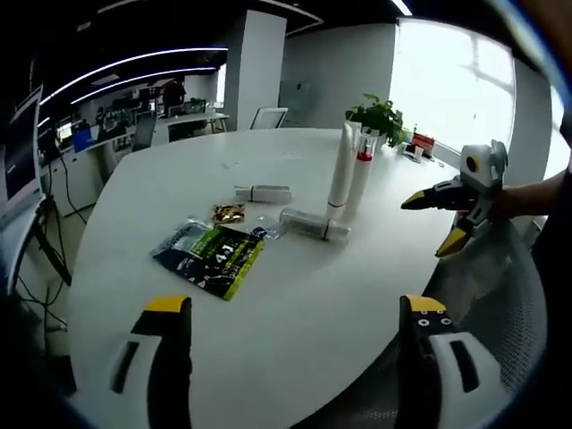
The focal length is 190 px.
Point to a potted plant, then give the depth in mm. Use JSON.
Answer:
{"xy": [380, 116], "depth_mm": 869}

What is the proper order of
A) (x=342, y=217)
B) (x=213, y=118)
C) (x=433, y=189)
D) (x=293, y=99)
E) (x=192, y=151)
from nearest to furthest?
1. (x=433, y=189)
2. (x=342, y=217)
3. (x=192, y=151)
4. (x=213, y=118)
5. (x=293, y=99)

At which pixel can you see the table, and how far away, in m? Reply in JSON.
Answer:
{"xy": [268, 304], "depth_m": 0.211}

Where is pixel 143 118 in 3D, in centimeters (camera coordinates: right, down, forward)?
(-162.3, -106.4, 141.5)

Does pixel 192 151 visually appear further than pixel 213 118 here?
No

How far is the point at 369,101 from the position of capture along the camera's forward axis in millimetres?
2200

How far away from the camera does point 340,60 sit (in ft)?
7.228

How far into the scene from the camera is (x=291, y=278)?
9.76 inches

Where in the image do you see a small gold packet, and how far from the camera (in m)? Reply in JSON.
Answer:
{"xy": [228, 213], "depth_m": 0.355}

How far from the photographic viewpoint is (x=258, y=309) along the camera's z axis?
20.3 centimetres

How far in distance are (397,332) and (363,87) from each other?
117.87 inches

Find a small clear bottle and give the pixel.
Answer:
(313, 224)

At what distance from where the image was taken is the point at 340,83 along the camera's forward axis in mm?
2404

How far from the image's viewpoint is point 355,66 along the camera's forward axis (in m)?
2.087

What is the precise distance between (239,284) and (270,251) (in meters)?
0.076

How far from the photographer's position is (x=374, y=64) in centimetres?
187.1

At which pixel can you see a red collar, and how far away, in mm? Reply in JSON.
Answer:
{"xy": [365, 156], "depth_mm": 324}

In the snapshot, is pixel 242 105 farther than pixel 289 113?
No

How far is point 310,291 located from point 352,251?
0.362 ft

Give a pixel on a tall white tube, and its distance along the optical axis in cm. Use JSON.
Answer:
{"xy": [340, 173], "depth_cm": 31.0}

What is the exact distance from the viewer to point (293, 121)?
340.2cm

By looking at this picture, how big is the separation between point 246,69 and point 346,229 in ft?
9.649

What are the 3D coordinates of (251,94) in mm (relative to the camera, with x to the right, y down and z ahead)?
(-588, -1851, 2449)
